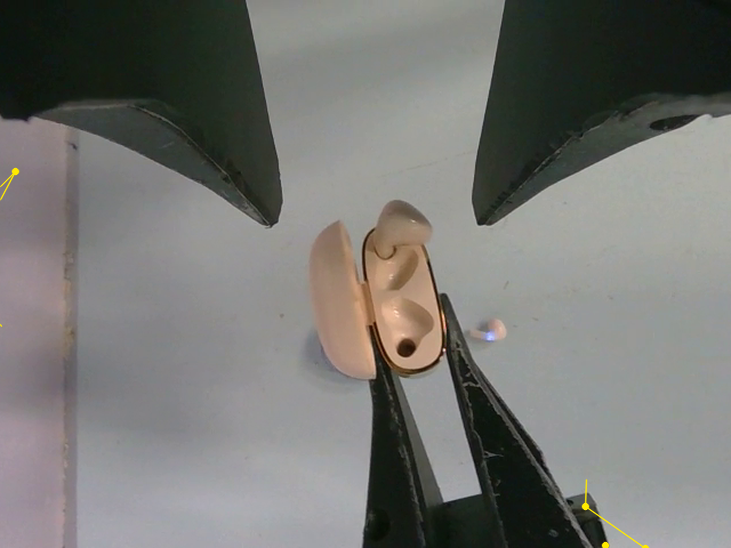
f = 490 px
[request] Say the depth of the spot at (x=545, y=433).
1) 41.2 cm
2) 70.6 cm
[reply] 1
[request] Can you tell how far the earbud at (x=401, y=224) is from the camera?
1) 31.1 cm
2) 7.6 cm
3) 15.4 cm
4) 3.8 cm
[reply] 3
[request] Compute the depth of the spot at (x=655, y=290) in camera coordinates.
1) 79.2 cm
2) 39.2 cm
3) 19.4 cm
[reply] 2
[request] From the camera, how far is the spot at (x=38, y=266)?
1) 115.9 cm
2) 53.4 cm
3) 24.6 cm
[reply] 2
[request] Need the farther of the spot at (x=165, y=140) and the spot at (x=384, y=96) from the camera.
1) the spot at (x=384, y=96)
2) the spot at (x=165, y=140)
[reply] 1
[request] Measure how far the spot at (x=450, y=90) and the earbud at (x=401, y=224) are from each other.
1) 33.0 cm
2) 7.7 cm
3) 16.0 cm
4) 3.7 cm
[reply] 1
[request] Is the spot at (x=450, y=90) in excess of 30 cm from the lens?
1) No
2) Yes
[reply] 2
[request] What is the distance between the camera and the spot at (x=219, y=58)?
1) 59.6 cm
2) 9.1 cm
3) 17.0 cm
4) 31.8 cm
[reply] 2
